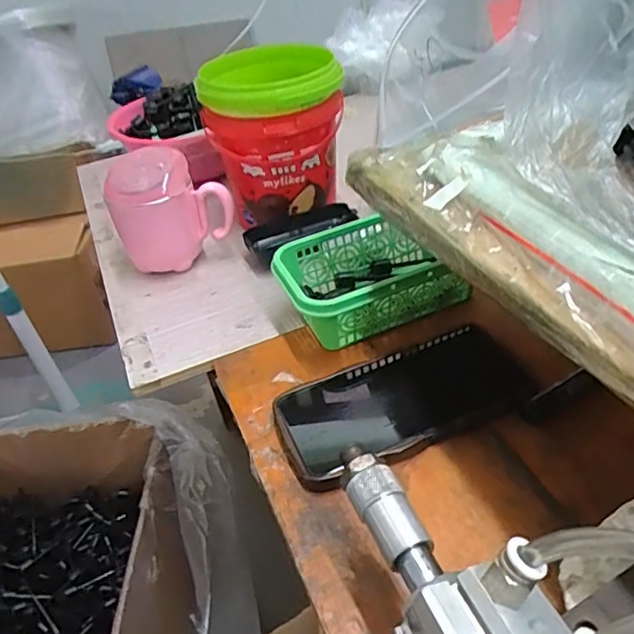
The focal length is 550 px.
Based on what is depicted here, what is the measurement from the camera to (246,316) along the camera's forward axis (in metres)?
0.474

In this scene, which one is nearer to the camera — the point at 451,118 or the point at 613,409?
the point at 613,409

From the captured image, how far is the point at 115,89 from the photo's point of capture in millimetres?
817

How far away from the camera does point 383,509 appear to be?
24.2cm

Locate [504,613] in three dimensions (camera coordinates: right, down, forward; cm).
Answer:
(6.2, 9.9, 18.5)

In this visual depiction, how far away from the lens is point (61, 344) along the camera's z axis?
1804 millimetres

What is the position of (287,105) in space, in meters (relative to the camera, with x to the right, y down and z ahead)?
(-0.026, -0.181, 0.474)

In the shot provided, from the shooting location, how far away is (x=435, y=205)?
30.8 centimetres

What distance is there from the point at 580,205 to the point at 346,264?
0.819ft

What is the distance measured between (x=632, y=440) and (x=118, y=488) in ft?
2.362

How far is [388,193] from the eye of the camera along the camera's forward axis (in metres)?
0.333

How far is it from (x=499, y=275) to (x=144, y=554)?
509 mm

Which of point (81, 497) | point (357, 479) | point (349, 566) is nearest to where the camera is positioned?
point (357, 479)

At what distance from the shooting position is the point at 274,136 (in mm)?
489

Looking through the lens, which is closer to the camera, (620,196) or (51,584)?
(620,196)

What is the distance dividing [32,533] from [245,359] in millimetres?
548

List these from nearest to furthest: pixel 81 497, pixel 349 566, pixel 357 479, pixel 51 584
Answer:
pixel 357 479 < pixel 349 566 < pixel 51 584 < pixel 81 497

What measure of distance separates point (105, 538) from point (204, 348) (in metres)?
0.492

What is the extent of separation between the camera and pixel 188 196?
0.487 meters

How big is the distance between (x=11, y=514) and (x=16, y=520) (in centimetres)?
1.8

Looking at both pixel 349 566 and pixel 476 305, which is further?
pixel 476 305

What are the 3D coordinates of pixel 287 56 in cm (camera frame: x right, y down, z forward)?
(-3.0, -26.6, 56.6)

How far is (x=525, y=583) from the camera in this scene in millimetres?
183
